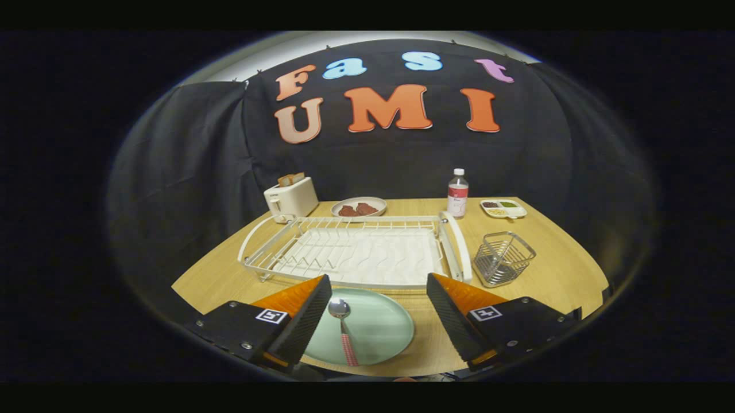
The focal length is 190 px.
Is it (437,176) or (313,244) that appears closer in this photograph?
(313,244)

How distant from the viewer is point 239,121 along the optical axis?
77.7 centimetres

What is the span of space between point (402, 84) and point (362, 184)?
1.800 feet

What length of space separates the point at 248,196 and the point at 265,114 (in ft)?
1.860

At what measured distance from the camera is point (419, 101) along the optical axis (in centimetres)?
60.5

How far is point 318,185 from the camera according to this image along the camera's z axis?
2.894 feet

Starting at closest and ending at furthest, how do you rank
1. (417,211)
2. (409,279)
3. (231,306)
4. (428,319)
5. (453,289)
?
(231,306)
(453,289)
(428,319)
(409,279)
(417,211)

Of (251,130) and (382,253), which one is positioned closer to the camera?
(382,253)

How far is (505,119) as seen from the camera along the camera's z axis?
53.4 cm

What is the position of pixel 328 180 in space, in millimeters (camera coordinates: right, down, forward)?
(-211, -179, 859)

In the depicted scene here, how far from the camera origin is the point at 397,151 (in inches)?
28.46

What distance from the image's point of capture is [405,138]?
0.691m

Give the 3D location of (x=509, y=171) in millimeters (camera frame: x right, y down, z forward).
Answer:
(577, -208, 625)

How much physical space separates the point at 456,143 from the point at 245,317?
80.0cm

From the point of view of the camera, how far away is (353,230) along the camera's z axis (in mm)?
532

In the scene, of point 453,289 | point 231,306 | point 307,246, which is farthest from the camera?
point 307,246

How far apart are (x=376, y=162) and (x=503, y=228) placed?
56.5cm

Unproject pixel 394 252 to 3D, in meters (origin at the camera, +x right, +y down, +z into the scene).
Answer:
(0.049, 0.100, 0.411)

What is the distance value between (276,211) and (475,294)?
676 millimetres

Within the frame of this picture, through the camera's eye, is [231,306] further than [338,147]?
No

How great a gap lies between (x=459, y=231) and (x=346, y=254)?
0.861 feet

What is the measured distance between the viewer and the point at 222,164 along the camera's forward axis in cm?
78.2

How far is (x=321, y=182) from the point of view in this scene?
871 mm
